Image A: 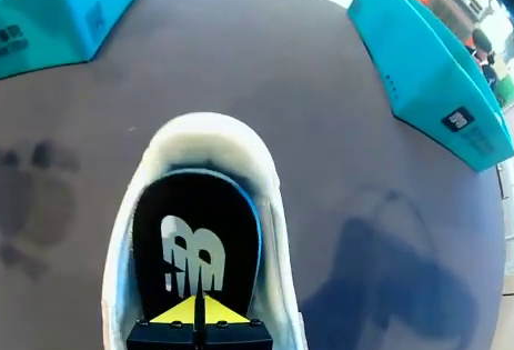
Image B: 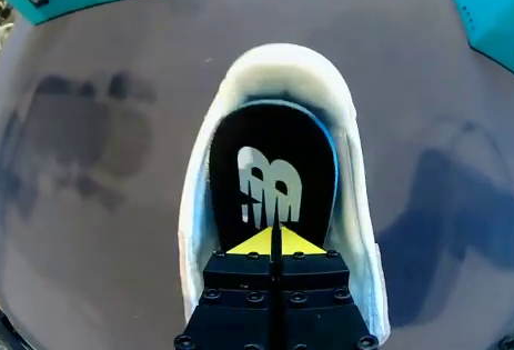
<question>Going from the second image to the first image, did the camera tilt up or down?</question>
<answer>up</answer>
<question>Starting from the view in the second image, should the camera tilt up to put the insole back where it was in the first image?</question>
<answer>yes</answer>
